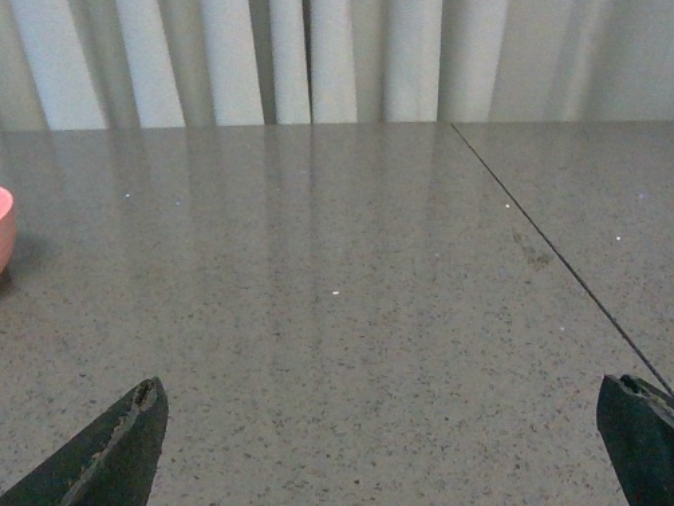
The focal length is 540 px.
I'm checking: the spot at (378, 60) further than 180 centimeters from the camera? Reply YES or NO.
NO
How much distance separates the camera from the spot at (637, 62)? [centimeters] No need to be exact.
Roughly 73 centimeters.
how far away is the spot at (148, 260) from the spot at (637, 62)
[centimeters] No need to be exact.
Roughly 69 centimeters.
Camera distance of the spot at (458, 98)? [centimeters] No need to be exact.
74 centimeters.
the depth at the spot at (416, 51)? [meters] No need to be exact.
Somewhere near 0.69 meters.
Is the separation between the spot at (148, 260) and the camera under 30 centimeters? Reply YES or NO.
NO
